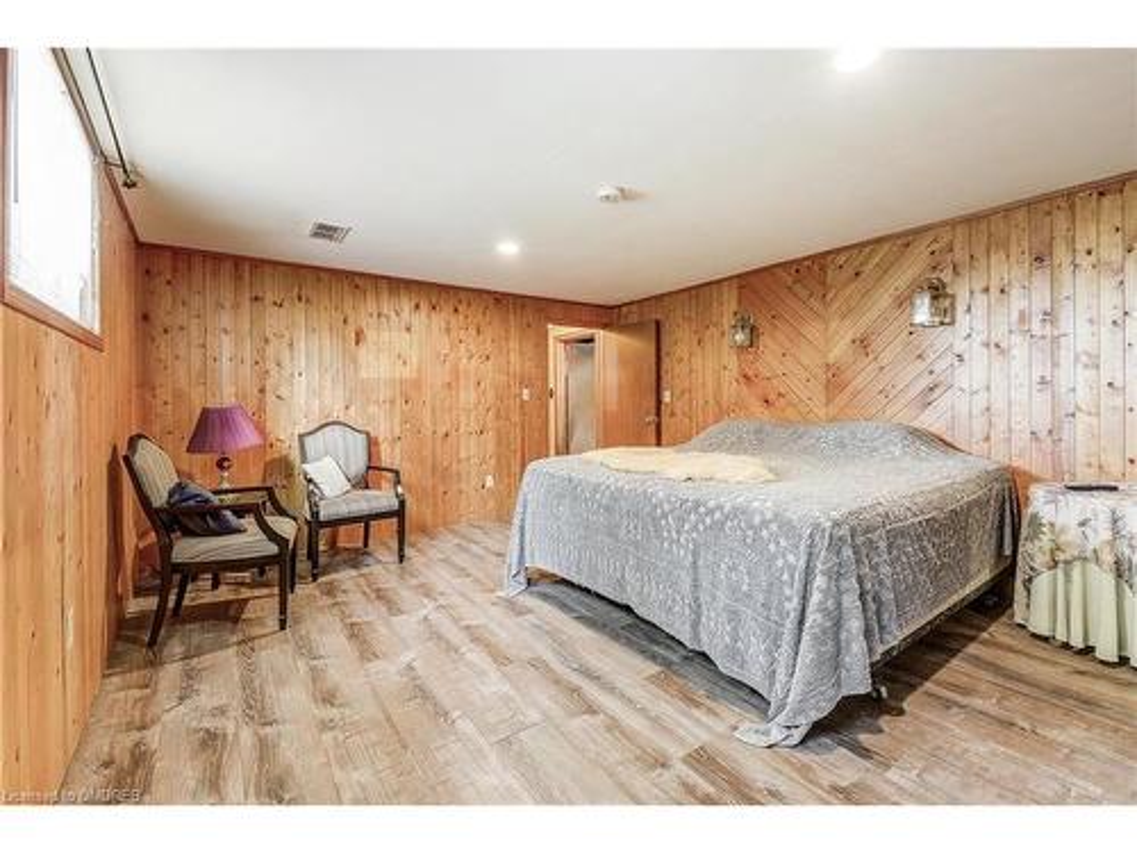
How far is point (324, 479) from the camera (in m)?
3.871
